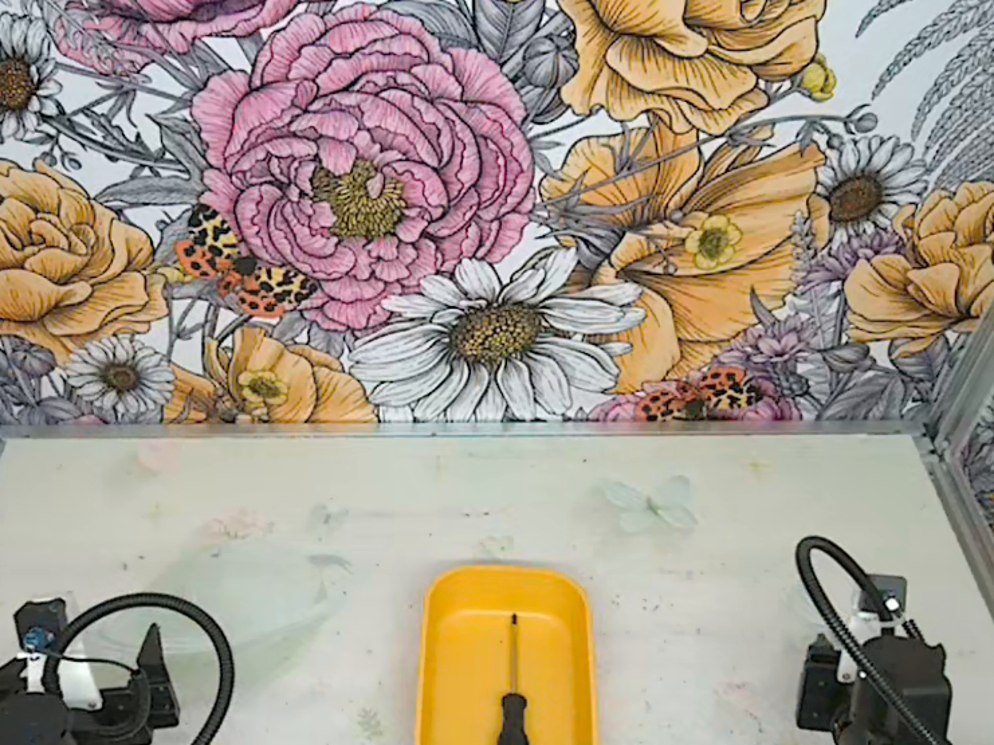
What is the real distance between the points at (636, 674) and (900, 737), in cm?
33.1
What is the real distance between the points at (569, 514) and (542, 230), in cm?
31.2
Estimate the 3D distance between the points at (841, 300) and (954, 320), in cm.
14.3
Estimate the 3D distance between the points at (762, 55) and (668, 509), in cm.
47.5
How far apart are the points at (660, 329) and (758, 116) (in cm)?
26.0
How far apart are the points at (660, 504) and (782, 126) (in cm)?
41.2
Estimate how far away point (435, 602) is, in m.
1.01
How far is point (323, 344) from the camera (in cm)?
118.8
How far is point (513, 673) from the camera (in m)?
1.01
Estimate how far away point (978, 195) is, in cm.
104.0
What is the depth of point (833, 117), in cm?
97.7
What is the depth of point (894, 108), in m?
0.97
